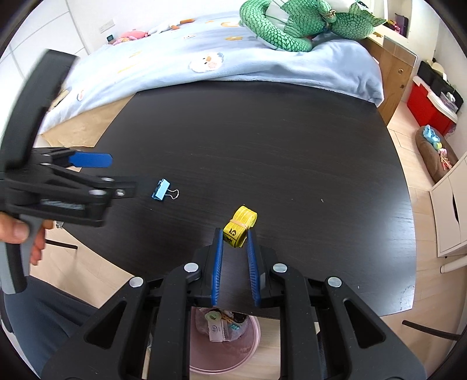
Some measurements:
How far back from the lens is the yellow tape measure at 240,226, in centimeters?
12.0cm

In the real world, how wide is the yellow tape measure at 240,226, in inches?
0.5in

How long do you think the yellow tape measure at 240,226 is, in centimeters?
2.8cm

